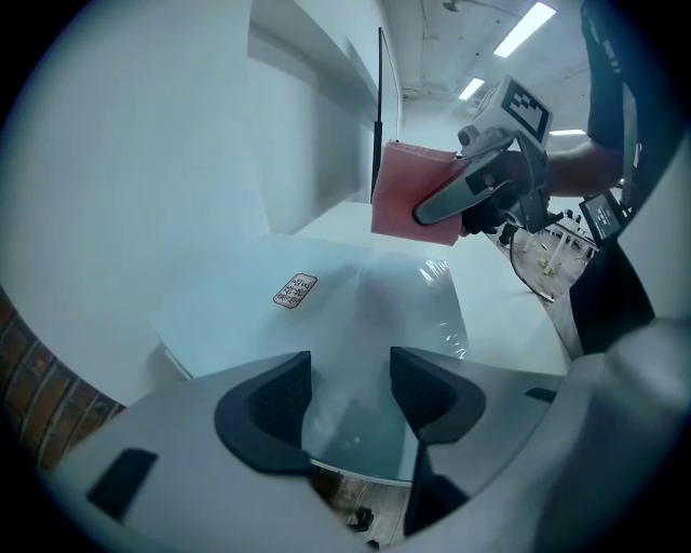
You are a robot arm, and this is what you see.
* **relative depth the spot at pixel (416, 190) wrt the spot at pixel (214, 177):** -5 cm
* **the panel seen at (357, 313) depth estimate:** 13 cm
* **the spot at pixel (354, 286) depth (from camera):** 15 cm
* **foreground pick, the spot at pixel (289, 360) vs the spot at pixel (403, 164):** The spot at pixel (289, 360)
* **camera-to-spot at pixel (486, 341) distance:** 16 cm
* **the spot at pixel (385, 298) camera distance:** 14 cm
